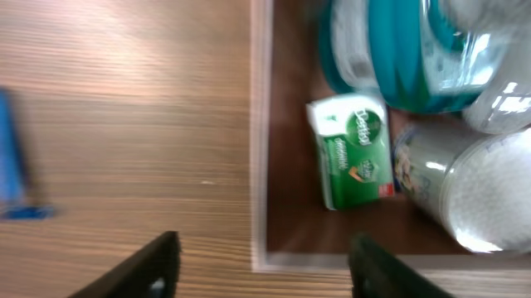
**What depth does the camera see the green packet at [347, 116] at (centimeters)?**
19.9 cm

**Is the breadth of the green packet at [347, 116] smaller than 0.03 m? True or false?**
False

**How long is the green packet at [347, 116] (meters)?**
0.088 m

